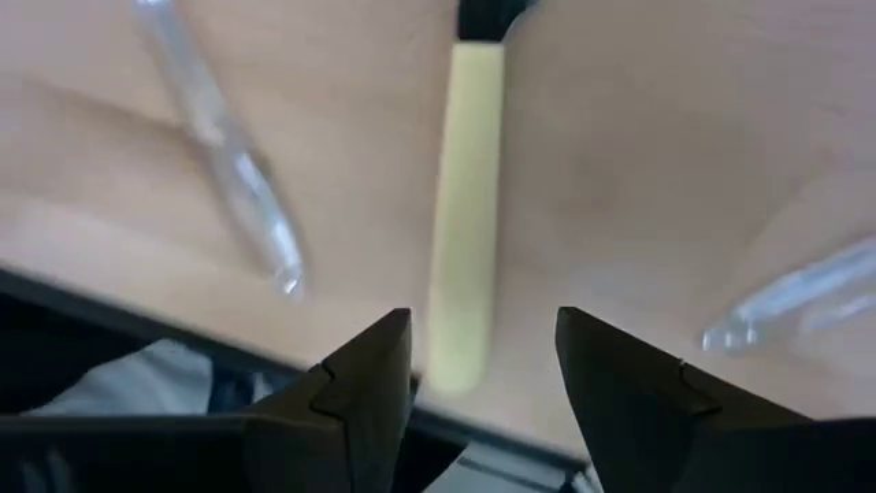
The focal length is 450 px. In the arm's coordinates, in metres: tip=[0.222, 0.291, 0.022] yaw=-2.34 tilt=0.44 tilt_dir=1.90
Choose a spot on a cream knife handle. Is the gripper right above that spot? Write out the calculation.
Cream knife handle: pixel (466, 206)
Spot straight below the gripper: (498, 248)
Error right in the picture ≈ -0.010 m
Error up in the picture ≈ 0.013 m
Picture right, in the arm's axes = (cos(yaw), sin(yaw)) = (cos(-2.34), sin(-2.34)) = (-0.696, -0.718)
Picture up, in the arm's axes = (-sin(yaw), cos(yaw)) = (0.718, -0.696)
Move = error right · picture right + error up · picture up = -0.010 · (-0.696, -0.718) + 0.013 · (0.718, -0.696) = (0.016, -0.002) m
New position = tip + move = (0.222, 0.291) + (0.016, -0.002) = (0.238, 0.289) m
Distance to move = √(0.016² + (-0.002)²) = 0.016 m
Lined up (within 0.02 m)? 0.016 < 0.02, so yes
